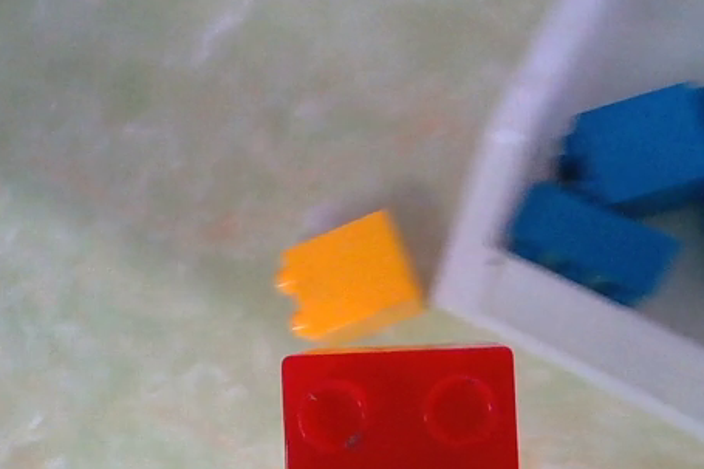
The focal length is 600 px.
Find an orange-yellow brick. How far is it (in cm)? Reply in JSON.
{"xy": [352, 282], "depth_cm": 19.6}
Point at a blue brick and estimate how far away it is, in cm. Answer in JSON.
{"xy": [644, 154], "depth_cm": 18.7}
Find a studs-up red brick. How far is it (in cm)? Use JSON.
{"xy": [399, 435], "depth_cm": 7.5}
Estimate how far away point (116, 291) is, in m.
0.242
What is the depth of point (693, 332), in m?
0.207
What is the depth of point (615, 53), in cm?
22.8
